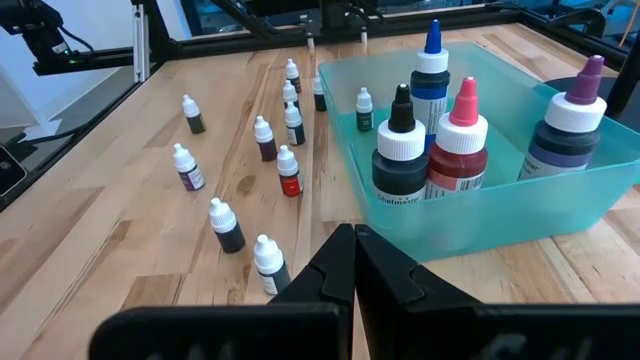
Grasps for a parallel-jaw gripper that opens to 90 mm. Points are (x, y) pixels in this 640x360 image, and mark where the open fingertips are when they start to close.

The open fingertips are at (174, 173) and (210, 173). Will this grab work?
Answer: Yes

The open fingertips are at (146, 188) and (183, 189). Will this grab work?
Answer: No

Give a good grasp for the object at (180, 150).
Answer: [[170, 182], [210, 167]]

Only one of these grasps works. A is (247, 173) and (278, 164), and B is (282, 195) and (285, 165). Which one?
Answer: B

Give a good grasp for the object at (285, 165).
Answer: [[269, 183], [311, 174]]

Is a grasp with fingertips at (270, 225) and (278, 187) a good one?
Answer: No

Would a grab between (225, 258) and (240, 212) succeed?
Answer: Yes

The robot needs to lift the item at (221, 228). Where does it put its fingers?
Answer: [[204, 245], [253, 223]]

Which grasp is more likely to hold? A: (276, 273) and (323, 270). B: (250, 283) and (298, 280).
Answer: B

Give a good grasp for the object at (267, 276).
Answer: [[246, 287], [302, 265]]

